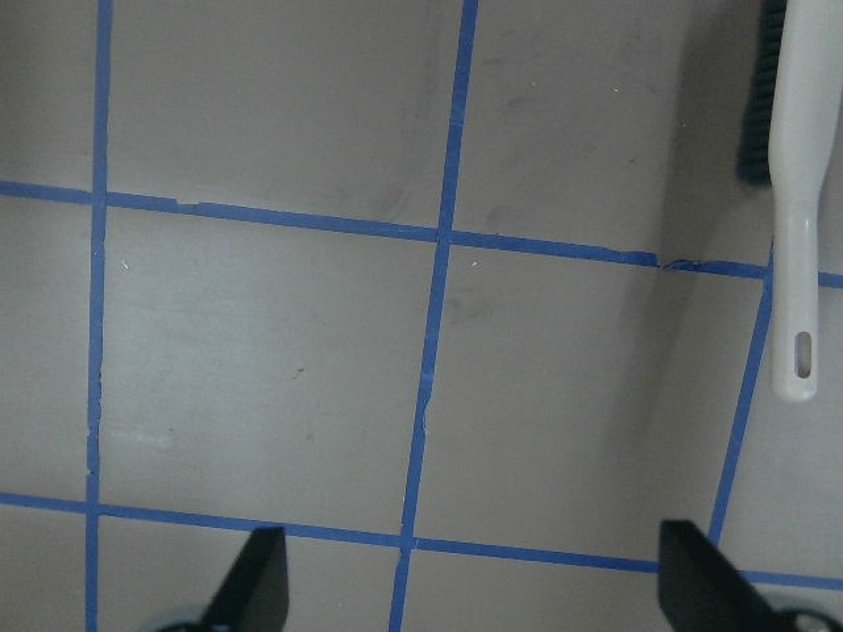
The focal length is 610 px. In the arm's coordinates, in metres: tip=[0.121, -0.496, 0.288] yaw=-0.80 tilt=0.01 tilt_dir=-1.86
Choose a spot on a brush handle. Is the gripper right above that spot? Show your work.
Brush handle: at (809, 78)
Going straight down, the gripper lands at: (441, 351)
Offset right in the image: about 0.219 m
Offset up in the image: about 0.169 m
Image right, in the arm's axes = (cos(yaw), sin(yaw)) = (cos(-0.80), sin(-0.80)) = (0.697, -0.717)
Image up, in the arm's axes = (-sin(yaw), cos(yaw)) = (0.717, 0.697)
Move = offset right * image right + offset up * image up = 0.219 * (0.697, -0.717) + 0.169 * (0.717, 0.697) = (0.274, -0.039) m
New position = tip + move = (0.121, -0.496) + (0.274, -0.039) = (0.395, -0.535) m
Length of the move = sqrt(0.274^2 + (-0.039)^2) = 0.277 m
Lined up (within 0.02 m)? 0.277 >= 0.02, so no
